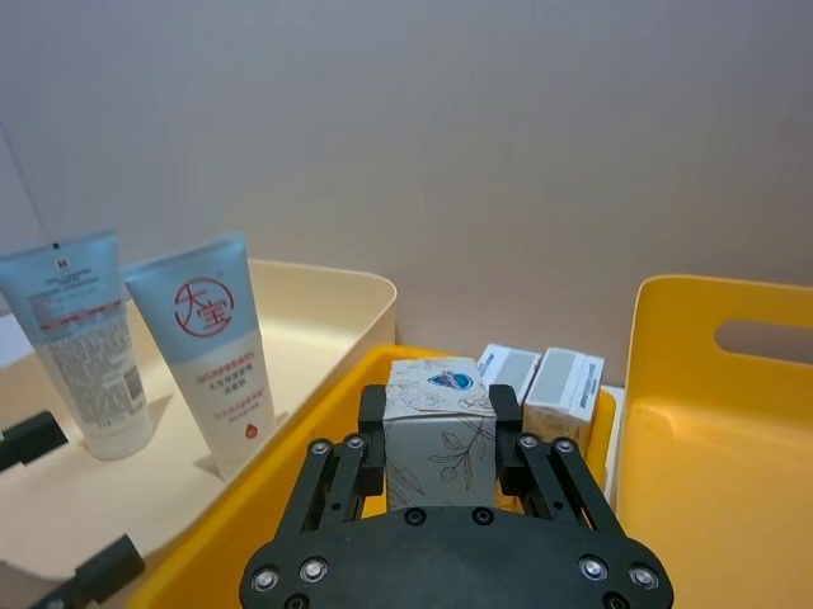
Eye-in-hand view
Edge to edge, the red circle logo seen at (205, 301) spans 3.6 centimeters.
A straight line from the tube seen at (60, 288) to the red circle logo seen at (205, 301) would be 11.5 centimeters long.
